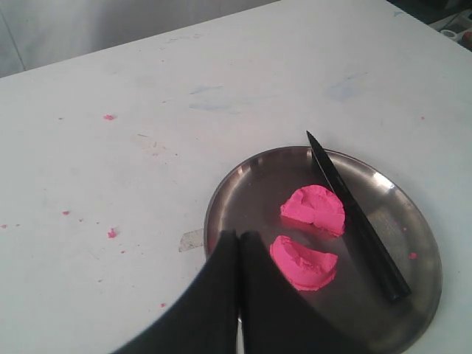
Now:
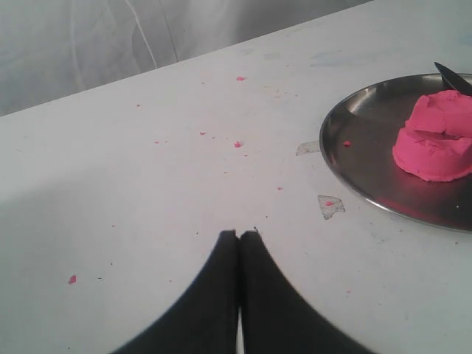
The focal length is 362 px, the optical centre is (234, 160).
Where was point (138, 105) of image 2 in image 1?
out of view
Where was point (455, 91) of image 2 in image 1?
[324, 188]
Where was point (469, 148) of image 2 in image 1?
[334, 265]
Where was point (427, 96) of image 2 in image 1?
[301, 191]
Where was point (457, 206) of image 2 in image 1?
hidden
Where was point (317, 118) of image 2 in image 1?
[199, 194]
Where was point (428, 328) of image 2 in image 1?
out of view
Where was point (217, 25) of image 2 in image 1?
[74, 20]
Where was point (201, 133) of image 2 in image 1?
[64, 213]
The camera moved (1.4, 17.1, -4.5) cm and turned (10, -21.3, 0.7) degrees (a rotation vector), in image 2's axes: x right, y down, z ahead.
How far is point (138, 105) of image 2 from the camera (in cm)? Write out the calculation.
Same point in image 1: out of view, so can't triangulate
Depth ≈ 60.2 cm
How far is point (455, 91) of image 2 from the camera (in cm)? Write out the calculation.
Same point in image 1: (324, 188)
Lens distortion: small
Without the rotation = (324, 188) rotated by (-10, 21.3, -0.7) degrees = (498, 263)
Parallax in y = 263 − 91 = 172 px
Pixels from centre = 263 − 160 = 103 px
Depth = (focal length × move down − pixels from centre × move ahead) / parallax = (362 × 17.1 − 103 × (-4.5)) / 172 = (6190.2 − (-463.5)) / 172 = 6653.7 / 172 = 38.7 cm
